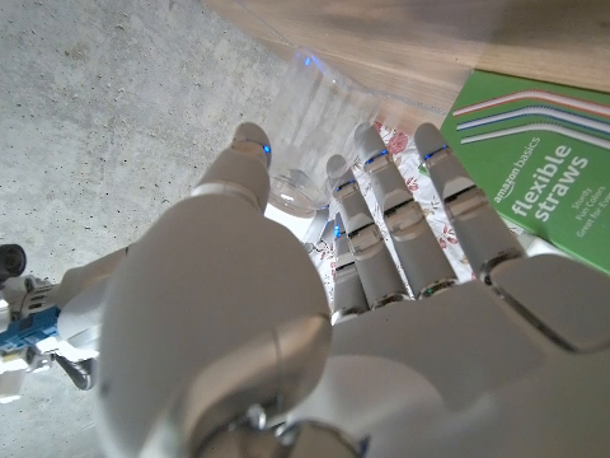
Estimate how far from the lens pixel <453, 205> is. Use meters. 0.097
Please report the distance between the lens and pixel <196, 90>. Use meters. 0.648
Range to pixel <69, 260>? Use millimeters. 698
